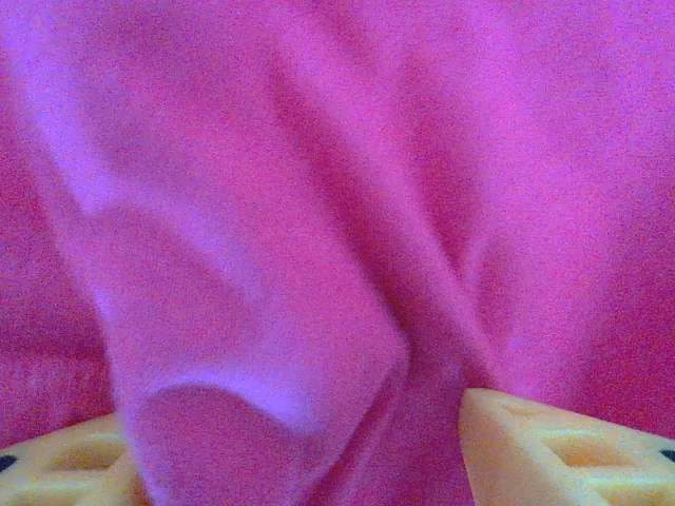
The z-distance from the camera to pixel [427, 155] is 96 mm.
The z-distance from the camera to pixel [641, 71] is 103 mm.
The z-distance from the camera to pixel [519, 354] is 109 mm.
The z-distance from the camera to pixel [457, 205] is 98 mm.
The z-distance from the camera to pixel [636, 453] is 63 mm.
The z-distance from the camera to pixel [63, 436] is 69 mm.
